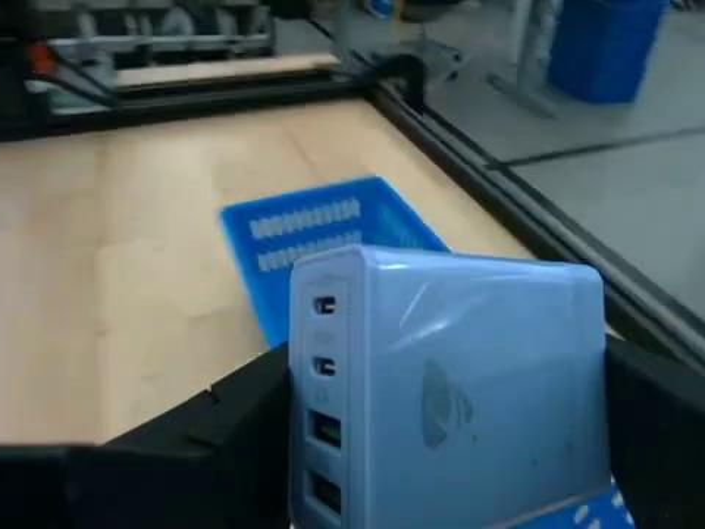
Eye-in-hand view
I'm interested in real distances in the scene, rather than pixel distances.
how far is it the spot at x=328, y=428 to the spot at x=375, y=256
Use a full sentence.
Between the spot at x=328, y=428 and the spot at x=375, y=256, the distance is 2.9 cm.
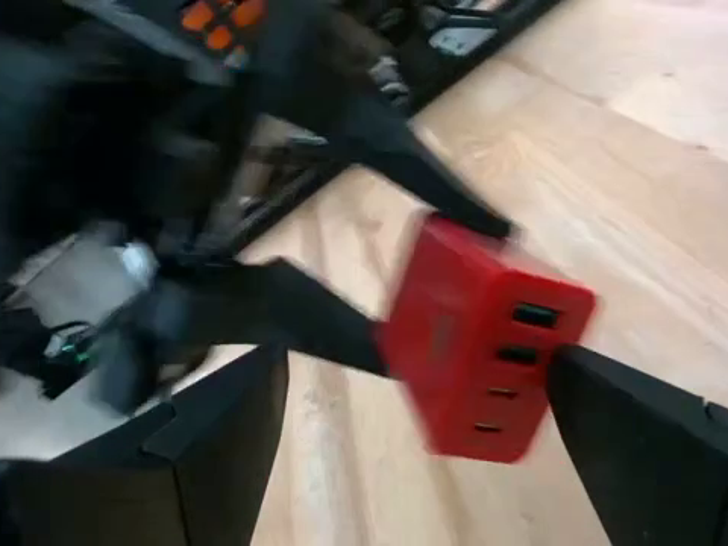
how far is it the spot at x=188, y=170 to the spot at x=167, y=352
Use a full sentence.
Between the spot at x=188, y=170 and the spot at x=167, y=352, the distance is 5.5 cm.
